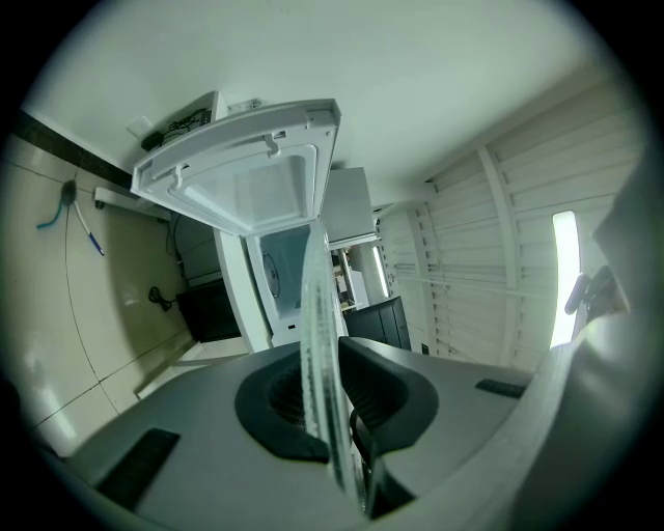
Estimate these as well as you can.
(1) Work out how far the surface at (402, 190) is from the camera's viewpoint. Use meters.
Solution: 1.815 meters.
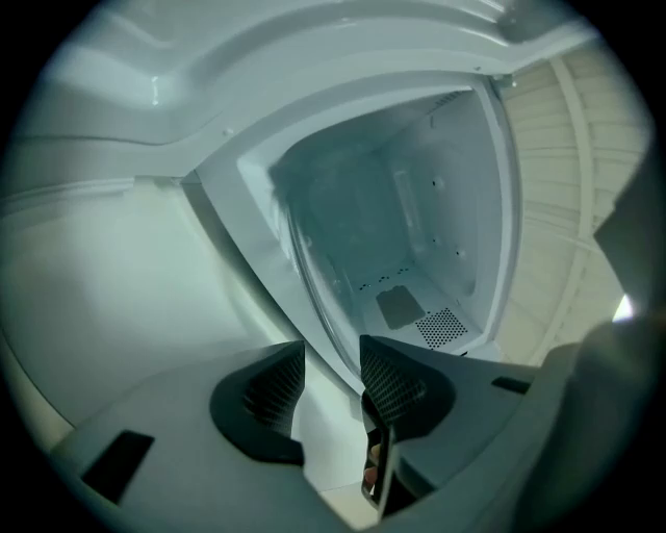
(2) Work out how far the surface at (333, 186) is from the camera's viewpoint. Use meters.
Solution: 0.298 meters.
